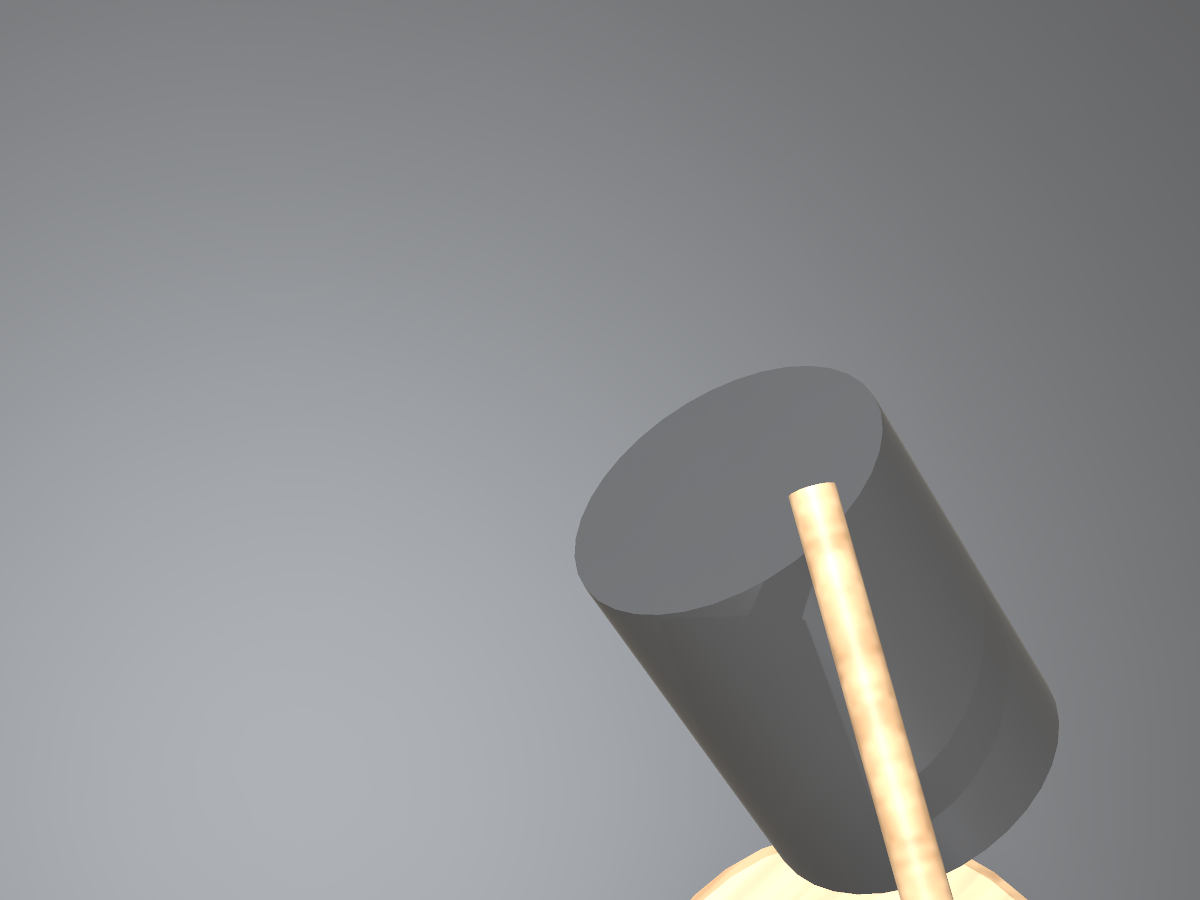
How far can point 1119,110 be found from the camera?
787mm

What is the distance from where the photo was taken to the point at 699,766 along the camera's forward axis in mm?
723

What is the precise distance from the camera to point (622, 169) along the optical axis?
2.575 ft

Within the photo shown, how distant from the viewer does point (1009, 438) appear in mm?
753

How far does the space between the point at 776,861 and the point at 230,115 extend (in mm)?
298

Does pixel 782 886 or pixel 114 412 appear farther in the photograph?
pixel 114 412

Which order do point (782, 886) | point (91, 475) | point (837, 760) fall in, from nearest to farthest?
point (837, 760) → point (782, 886) → point (91, 475)

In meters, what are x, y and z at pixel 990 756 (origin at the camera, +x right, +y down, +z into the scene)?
(0.087, 0.068, 0.544)

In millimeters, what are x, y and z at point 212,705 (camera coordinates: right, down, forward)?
(-116, 76, 733)

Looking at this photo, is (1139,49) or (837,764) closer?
(837,764)

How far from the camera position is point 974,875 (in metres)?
0.697

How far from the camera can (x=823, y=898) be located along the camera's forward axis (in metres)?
0.696

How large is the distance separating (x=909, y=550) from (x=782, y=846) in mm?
87

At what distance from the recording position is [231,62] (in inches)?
31.52

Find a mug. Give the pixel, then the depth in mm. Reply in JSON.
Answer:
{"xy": [760, 634], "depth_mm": 511}

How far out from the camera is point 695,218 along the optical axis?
0.779 meters

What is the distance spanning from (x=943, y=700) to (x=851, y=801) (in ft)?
0.100

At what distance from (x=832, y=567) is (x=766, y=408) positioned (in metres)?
0.069
